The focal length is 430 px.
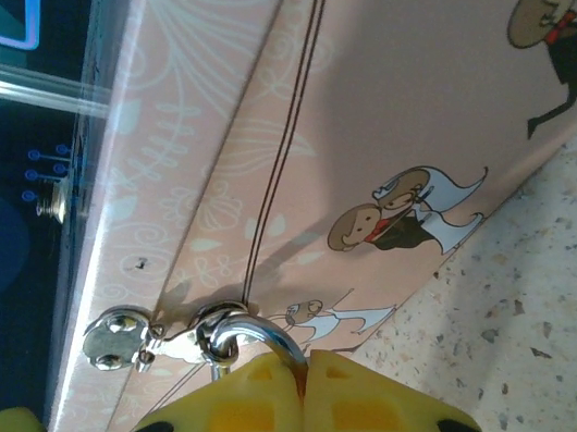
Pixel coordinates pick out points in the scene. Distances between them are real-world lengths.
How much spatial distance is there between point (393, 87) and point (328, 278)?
0.049 meters

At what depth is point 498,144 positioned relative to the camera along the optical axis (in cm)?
8.1

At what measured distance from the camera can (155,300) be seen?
8.0 centimetres

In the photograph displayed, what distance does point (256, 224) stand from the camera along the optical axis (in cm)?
7.8

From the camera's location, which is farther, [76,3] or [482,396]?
[76,3]

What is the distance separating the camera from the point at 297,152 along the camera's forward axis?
0.225 ft

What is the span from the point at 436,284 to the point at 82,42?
0.727 m

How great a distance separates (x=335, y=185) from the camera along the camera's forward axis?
7.7cm

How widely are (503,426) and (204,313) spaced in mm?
70

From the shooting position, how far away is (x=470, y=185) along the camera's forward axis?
0.089 meters

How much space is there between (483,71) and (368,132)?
2.1 centimetres

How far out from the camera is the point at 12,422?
0.129 meters

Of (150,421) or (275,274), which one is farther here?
(275,274)

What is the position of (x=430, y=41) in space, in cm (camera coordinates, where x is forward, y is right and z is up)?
(6.1, 2.0, 2.5)

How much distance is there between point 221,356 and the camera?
0.094 m

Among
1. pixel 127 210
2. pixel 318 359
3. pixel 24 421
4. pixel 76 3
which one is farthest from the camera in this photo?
pixel 76 3

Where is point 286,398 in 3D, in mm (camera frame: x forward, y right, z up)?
(71, 0, -30)

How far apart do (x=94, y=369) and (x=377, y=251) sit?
2.66 inches

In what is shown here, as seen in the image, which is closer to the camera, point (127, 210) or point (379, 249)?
point (127, 210)

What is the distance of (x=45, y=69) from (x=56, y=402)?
770 mm

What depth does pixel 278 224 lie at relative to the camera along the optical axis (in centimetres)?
8.0

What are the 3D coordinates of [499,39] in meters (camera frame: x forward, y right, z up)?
(0.064, 0.032, 0.027)

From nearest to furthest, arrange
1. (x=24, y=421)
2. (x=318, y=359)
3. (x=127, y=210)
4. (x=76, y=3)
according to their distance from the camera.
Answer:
(x=127, y=210)
(x=318, y=359)
(x=24, y=421)
(x=76, y=3)
